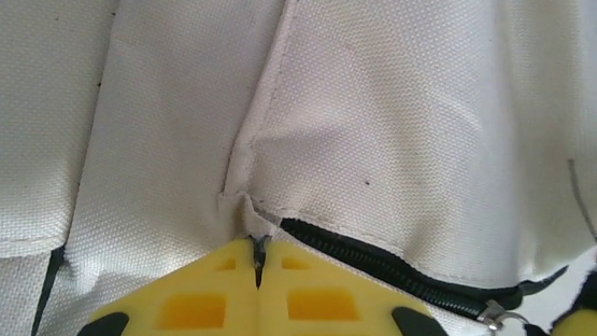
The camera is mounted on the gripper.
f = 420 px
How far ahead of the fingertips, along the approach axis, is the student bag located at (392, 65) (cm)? The student bag located at (392, 65): 3.9 cm.
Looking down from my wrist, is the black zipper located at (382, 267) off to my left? no
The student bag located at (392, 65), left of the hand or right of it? Easy: right.
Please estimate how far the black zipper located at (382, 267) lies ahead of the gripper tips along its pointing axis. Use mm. Looks like 24 mm.
